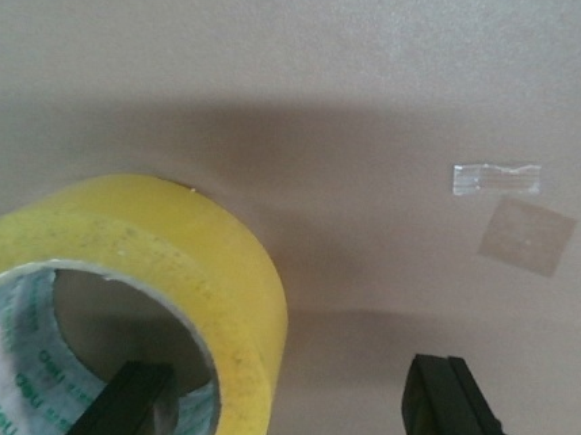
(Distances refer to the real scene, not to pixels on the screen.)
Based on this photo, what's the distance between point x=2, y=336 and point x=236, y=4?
0.133 meters

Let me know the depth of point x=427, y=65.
0.172 meters

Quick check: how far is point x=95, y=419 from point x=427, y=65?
0.144 meters

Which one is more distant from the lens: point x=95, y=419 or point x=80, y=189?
point x=80, y=189

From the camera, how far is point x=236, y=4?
0.173 meters

